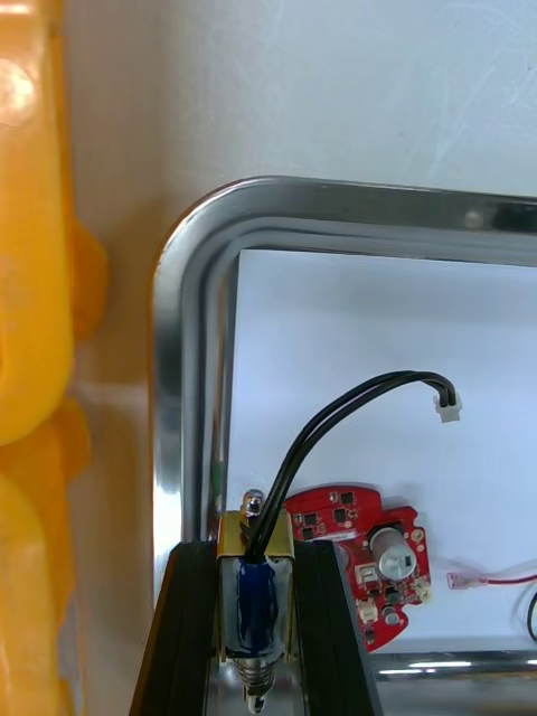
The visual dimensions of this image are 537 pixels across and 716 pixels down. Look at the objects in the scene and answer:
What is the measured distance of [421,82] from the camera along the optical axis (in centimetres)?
15.1

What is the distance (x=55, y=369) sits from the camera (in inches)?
4.08

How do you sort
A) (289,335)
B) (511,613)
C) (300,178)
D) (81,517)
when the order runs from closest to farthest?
(300,178) → (289,335) → (81,517) → (511,613)

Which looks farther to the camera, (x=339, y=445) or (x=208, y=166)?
(x=339, y=445)

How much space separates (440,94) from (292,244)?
2.88 inches

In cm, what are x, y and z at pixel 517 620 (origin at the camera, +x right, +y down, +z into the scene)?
(14.1, 14.9, 23.6)

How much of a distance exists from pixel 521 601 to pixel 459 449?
10.8cm

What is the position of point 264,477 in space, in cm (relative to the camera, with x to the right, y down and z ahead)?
(0.3, 5.8, 19.4)

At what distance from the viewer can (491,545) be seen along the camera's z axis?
21.7 cm

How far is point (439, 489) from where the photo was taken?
20.4 cm

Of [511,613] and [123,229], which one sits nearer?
[123,229]

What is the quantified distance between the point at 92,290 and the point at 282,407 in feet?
0.287

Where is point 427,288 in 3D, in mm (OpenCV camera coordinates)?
(67, -23, 174)

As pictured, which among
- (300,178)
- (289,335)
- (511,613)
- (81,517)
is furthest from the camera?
(511,613)

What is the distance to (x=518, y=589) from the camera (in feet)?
0.751

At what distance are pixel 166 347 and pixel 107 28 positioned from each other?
10.4 cm

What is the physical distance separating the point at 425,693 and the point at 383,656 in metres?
0.025

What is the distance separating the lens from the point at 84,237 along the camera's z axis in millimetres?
146

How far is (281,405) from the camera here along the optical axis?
184 mm

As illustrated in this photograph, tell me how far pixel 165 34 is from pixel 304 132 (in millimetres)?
55

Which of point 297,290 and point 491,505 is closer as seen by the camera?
point 297,290

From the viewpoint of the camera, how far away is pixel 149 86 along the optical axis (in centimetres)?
14.6

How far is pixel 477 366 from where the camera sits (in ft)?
0.610
